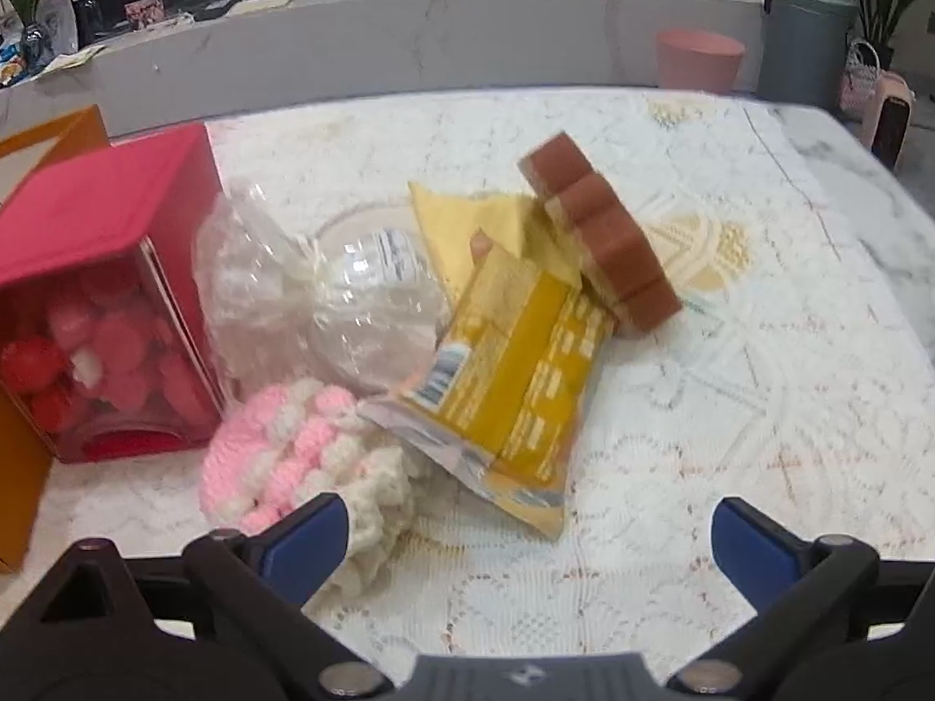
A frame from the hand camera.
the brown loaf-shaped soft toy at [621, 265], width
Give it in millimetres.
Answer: 28 mm
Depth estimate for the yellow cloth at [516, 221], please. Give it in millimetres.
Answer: 340 mm
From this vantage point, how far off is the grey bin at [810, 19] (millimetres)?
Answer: 1310 mm
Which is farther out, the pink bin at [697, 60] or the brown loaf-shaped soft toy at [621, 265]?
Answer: the pink bin
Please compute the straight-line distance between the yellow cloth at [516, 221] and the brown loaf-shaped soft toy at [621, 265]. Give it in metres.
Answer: 0.088 m
